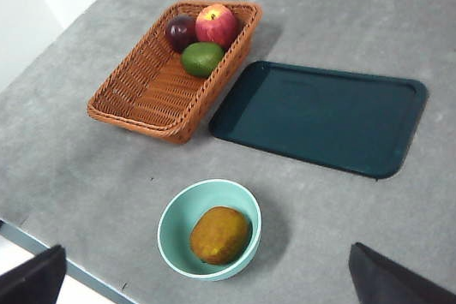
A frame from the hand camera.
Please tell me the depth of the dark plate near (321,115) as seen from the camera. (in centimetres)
approximately 53.2 cm
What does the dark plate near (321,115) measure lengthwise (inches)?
approximately 10.6 in
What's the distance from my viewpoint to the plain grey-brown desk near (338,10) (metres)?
approximately 0.656 m
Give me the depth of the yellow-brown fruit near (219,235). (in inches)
approximately 16.7 in
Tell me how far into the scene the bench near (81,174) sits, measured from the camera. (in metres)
approximately 0.613 m
